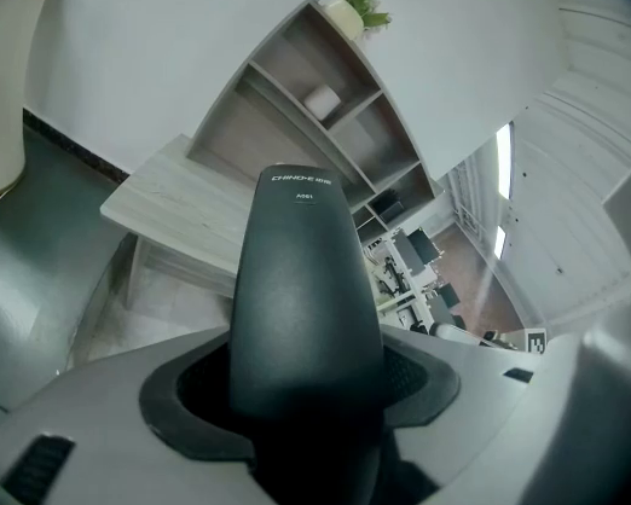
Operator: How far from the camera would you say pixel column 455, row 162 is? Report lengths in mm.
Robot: It's about 788mm away.
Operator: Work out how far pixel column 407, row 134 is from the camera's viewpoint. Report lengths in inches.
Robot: It's 20.5in away.
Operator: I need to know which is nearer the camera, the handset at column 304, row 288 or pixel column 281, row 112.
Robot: It looks like the handset at column 304, row 288 is nearer.
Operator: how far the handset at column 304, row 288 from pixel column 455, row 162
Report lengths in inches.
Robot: Straight line: 45.3in.
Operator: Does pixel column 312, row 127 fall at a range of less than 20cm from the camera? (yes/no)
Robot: no
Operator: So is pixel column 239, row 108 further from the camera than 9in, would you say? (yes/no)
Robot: yes
